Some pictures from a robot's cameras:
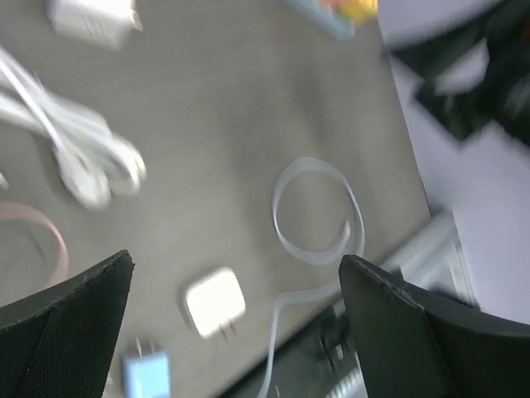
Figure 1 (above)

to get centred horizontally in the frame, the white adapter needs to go right.
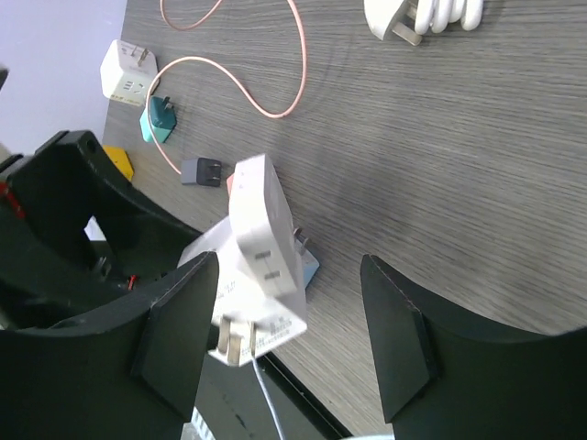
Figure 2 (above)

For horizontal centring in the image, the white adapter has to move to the right.
